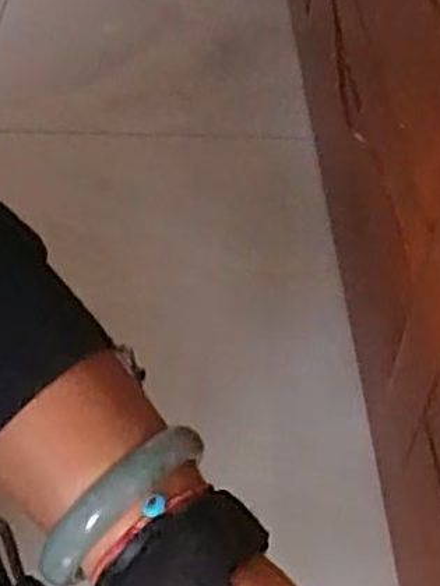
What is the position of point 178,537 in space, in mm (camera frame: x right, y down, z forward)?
(-12, 74, 264)

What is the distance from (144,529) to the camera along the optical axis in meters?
0.265

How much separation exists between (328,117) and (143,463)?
2.352 feet

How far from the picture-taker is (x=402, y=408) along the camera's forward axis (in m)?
0.531

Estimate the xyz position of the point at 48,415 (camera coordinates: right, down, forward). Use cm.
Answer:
(-5.5, 3.9, 27.9)

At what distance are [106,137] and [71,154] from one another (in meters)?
0.044

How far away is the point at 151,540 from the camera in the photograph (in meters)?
0.264

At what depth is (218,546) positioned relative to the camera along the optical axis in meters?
0.269

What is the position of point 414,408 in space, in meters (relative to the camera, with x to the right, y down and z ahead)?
(0.121, 0.071, 0.510)

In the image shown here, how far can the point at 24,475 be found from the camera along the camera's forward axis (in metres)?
0.285

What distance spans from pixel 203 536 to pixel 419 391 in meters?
0.268

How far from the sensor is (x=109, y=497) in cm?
26.7

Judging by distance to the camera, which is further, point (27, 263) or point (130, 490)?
point (27, 263)

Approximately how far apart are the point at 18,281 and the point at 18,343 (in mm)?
23

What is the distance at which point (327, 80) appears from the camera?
92.9 centimetres

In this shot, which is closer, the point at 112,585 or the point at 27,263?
the point at 112,585

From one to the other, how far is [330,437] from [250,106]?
393mm

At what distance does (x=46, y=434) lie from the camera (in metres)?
0.279

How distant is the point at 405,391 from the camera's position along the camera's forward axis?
0.527 meters

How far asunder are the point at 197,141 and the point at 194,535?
678mm
